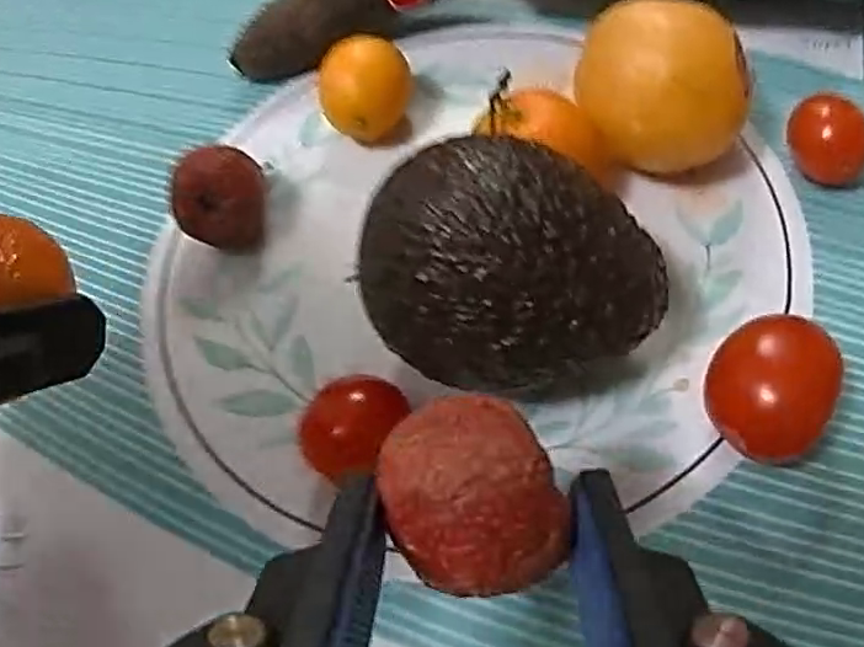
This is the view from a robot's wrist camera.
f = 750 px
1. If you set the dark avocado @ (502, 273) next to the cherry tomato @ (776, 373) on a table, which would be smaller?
the cherry tomato
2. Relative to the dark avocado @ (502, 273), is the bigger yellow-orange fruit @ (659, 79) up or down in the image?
up
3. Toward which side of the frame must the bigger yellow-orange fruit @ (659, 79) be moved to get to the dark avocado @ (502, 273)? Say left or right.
left
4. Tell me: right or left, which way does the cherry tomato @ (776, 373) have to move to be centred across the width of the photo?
left
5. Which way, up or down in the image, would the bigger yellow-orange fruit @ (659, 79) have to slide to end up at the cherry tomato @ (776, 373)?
down
